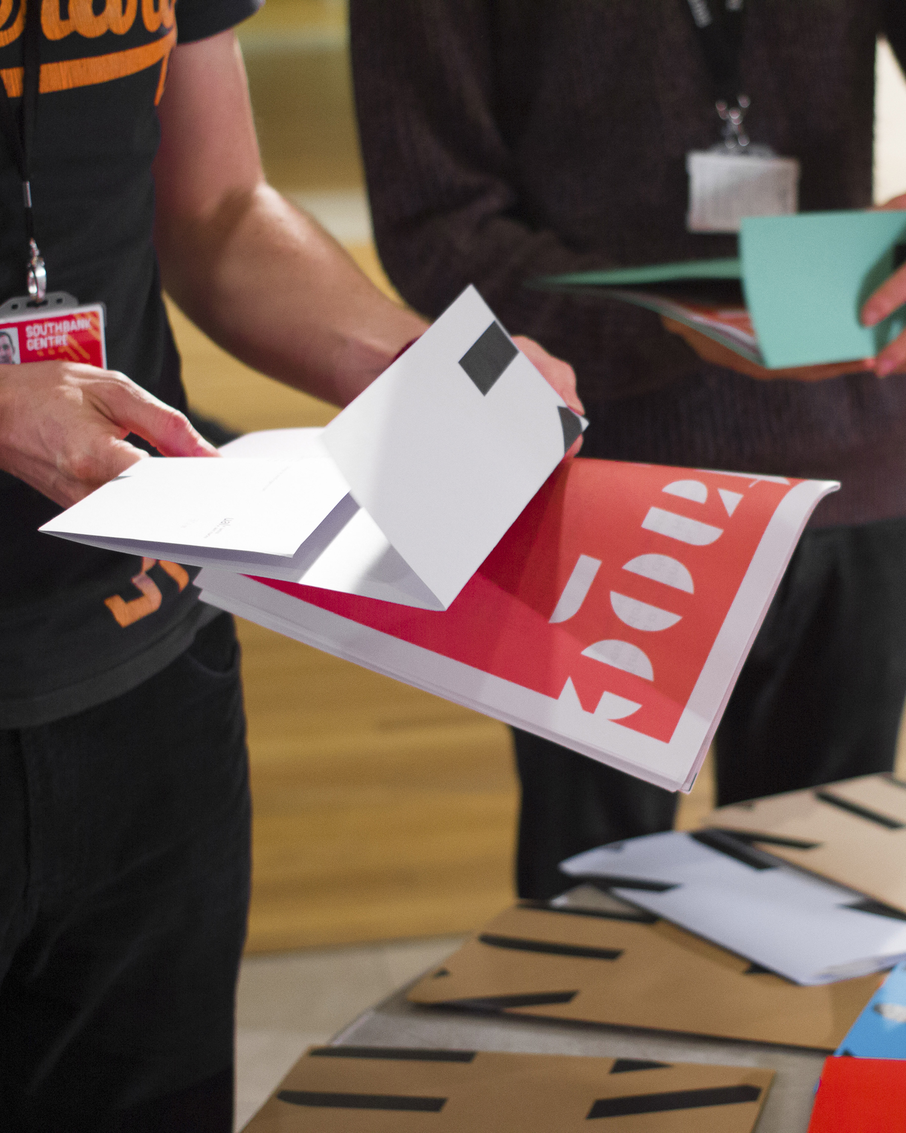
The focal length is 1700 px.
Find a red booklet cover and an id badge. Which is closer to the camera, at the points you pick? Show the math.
Red booklet cover: pixel (583, 608), depth ≈ 87.1 cm
Id badge: pixel (738, 188), depth ≈ 142.5 cm
Comparison: 87.1 < 142.5
Answer: red booklet cover
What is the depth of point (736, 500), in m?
0.889
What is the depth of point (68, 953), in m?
1.006
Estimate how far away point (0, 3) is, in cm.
89.2
